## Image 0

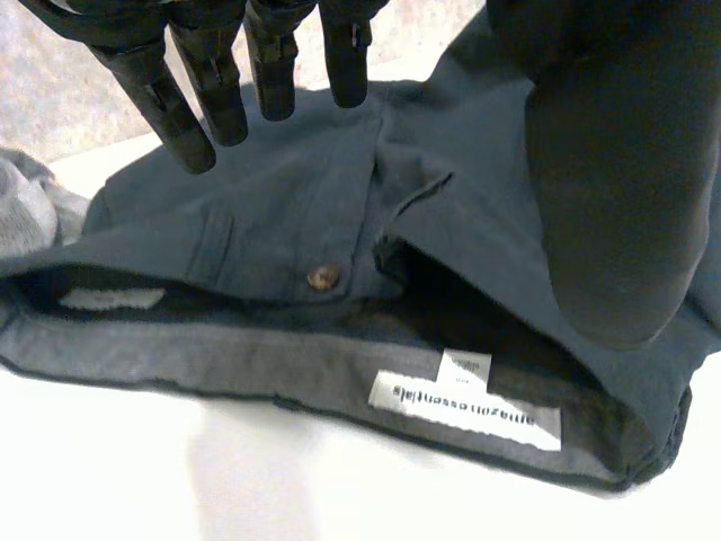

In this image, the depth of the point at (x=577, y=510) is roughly 190mm.
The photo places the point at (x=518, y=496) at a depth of 196mm.
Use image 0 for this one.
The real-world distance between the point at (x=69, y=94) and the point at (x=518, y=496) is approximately 673mm.
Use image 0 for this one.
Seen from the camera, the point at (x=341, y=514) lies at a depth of 199mm.
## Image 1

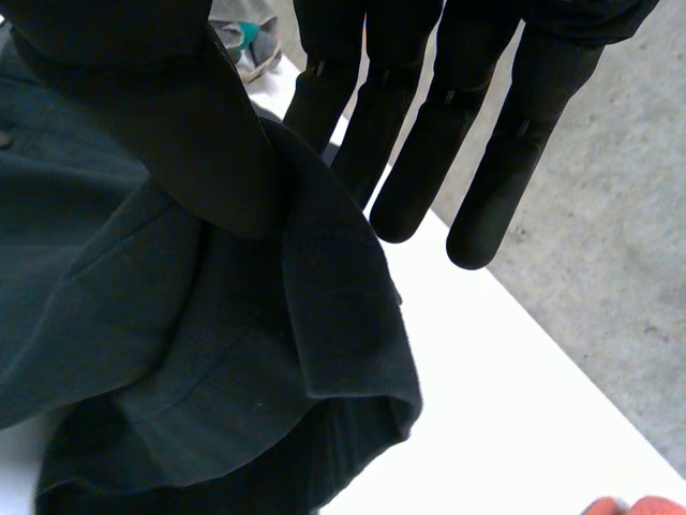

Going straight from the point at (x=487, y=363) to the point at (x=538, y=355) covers 136mm.
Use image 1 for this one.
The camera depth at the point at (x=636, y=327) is 558mm.
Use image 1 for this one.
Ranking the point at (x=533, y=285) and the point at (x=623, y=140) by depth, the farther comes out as the point at (x=533, y=285).
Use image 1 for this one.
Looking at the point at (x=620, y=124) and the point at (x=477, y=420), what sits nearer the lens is the point at (x=477, y=420).
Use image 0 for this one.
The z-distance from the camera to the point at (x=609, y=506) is 190mm.
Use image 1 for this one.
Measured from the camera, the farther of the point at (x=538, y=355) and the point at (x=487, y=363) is the point at (x=538, y=355).
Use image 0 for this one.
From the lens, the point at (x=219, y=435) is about 233mm away.
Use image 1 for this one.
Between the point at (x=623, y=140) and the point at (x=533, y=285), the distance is 226mm.
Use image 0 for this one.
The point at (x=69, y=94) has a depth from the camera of 569mm.
